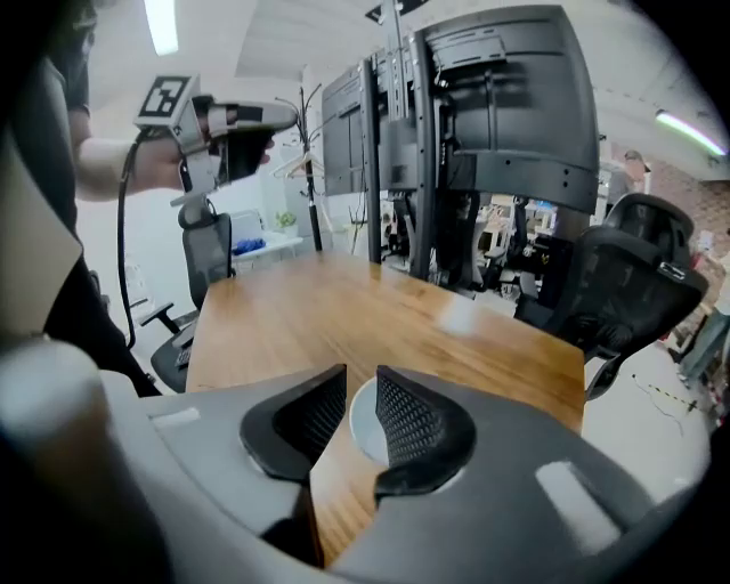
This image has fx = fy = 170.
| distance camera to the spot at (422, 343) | 10.6 in |
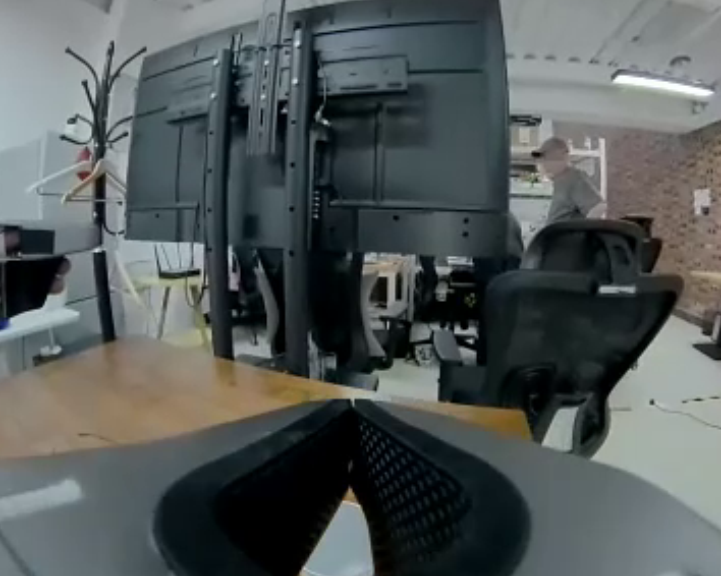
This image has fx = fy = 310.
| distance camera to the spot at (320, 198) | 26.0 in |
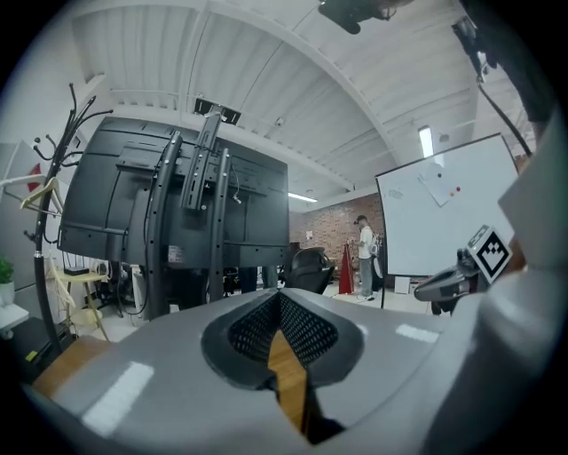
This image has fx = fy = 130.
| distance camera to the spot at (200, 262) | 17.0 in |
